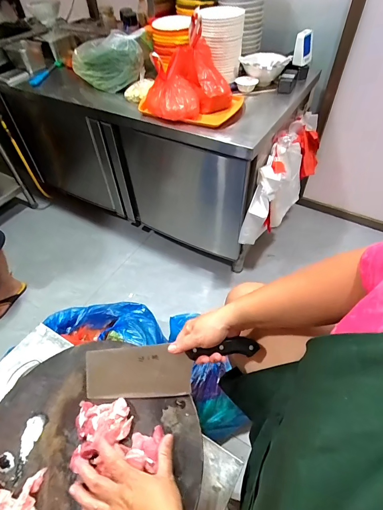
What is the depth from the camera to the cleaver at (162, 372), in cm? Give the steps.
Opposite edges: (85, 367), (255, 353)
Actual span parallel to the image plane ≈ 28.5 cm
Span in pixels = √((255 - 85)² + (367 - 353)²) = 171 px
Focal length ≈ 290 px
Distance = focal length × actual span / span in pixels = 290 × 28.5 / 171 = 48.3 cm
